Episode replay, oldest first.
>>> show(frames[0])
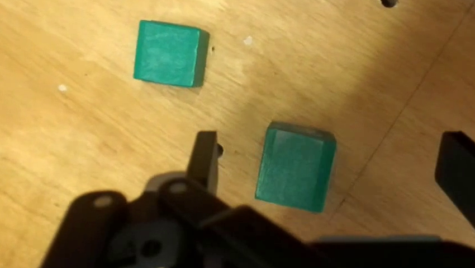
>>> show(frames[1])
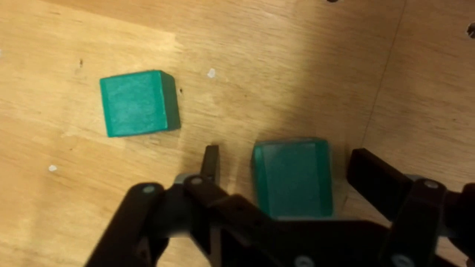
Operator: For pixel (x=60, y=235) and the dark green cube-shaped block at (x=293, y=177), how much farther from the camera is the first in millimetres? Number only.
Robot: 42
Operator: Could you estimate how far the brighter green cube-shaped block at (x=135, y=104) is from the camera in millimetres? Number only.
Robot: 144
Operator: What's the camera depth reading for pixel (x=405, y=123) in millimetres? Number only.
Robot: 156
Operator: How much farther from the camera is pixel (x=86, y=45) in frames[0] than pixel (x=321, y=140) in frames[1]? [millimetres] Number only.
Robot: 119
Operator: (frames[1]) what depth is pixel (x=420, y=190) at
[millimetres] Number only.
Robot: 110
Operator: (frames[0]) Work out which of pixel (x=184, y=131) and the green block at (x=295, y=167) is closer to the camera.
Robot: green block at (x=295, y=167)
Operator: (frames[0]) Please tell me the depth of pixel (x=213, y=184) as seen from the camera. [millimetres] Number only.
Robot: 141
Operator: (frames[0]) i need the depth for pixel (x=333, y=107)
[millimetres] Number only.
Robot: 236
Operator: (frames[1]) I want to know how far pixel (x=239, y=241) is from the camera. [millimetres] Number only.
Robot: 83
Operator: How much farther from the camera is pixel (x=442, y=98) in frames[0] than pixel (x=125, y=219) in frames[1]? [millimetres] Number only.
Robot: 134
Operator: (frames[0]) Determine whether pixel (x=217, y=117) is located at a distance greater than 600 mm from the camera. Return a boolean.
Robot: false
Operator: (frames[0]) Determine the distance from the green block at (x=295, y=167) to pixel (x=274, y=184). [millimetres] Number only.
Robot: 14
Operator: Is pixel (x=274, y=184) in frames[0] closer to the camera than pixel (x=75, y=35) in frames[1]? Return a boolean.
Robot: false
